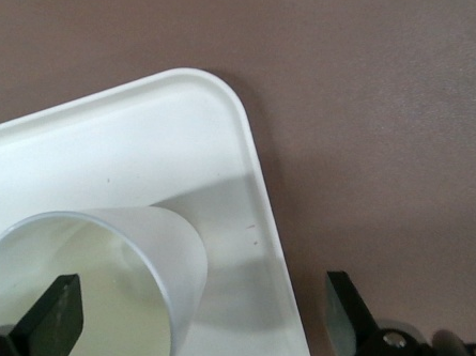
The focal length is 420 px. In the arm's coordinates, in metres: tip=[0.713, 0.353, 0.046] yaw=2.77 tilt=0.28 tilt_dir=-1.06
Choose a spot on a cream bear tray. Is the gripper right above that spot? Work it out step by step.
Cream bear tray: pixel (165, 140)
Going straight down, the gripper lands at: (203, 279)
Error right in the image ≈ -0.032 m
Error up in the image ≈ 0.056 m
Image right, in the arm's axes = (cos(yaw), sin(yaw)) = (cos(2.77), sin(2.77)) = (-0.932, 0.363)
Image up, in the arm's axes = (-sin(yaw), cos(yaw)) = (-0.363, -0.932)
Move = error right × image right + error up × image up = -0.032 × (-0.932, 0.363) + 0.056 × (-0.363, -0.932) = (0.009, -0.064) m
Goal = tip + move = (0.713, 0.353) + (0.009, -0.064) = (0.722, 0.289) m
Distance to move = √(0.009² + (-0.064)²) = 0.065 m
Lined up (within 0.02 m)? 0.065 ≥ 0.02, so no
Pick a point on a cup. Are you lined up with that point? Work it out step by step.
Cup: pixel (153, 303)
Going straight down, the gripper lands at: (203, 279)
Error right in the image ≈ -0.039 m
Error up in the image ≈ -0.027 m
Image right, in the arm's axes = (cos(yaw), sin(yaw)) = (cos(2.77), sin(2.77)) = (-0.932, 0.363)
Image up, in the arm's axes = (-sin(yaw), cos(yaw)) = (-0.363, -0.932)
Move = error right × image right + error up × image up = -0.039 × (-0.932, 0.363) + (-0.027) × (-0.363, -0.932) = (0.046, 0.011) m
Goal = tip + move = (0.713, 0.353) + (0.046, 0.011) = (0.759, 0.364) m
Distance to move = √(0.046² + 0.011²) = 0.047 m
Lined up (within 0.02 m)? 0.047 ≥ 0.02, so no
